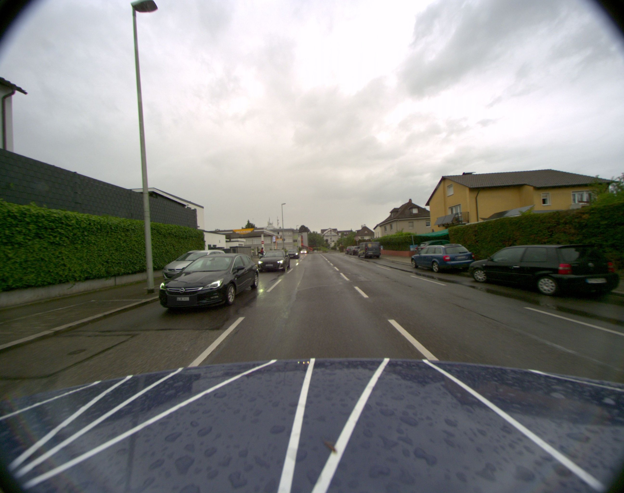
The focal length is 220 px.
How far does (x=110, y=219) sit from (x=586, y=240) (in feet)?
63.6

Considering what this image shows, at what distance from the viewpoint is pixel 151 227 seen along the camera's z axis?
38.0ft

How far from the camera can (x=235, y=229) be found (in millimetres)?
38881

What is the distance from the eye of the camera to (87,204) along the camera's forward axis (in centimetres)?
914

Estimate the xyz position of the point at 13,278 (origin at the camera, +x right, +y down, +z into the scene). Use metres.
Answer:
(-8.53, 0.83, 6.23)

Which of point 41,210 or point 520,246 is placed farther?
point 520,246

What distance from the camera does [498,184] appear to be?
899 inches

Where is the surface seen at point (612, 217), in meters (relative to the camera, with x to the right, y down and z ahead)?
(9.89, -1.05, 7.23)

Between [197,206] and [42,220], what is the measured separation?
27.3 m

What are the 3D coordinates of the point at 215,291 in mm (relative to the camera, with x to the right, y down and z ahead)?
(-2549, 1106, 5709)

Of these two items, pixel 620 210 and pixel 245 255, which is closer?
pixel 620 210

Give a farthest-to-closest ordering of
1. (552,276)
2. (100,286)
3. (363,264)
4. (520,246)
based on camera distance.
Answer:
(363,264) → (520,246) → (100,286) → (552,276)

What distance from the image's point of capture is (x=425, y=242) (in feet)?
68.4

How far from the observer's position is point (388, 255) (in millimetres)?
28578

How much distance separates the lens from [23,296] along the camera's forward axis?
674cm

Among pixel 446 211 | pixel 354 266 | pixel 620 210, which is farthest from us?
pixel 446 211

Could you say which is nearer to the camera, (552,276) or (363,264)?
(552,276)

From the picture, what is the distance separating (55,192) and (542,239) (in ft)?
63.8

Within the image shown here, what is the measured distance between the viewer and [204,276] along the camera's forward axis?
6272mm

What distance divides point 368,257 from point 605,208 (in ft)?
61.7

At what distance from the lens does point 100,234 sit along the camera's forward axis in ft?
29.1

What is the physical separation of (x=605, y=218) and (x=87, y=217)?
1921 centimetres

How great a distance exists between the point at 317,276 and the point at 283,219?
32042 mm
